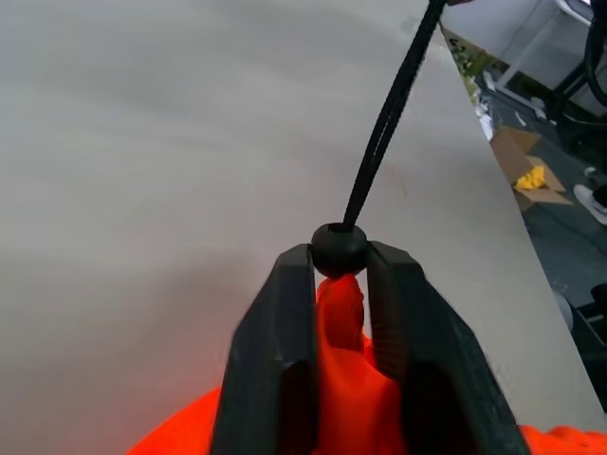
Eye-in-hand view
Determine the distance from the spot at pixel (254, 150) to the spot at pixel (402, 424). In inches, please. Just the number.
5.5
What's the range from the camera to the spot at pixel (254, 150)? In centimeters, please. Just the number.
17.7
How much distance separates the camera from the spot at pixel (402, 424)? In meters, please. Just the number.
0.064
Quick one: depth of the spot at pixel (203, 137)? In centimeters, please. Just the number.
16.9
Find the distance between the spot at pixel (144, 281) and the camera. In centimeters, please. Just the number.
12.4
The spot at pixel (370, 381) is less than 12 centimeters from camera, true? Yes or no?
Yes
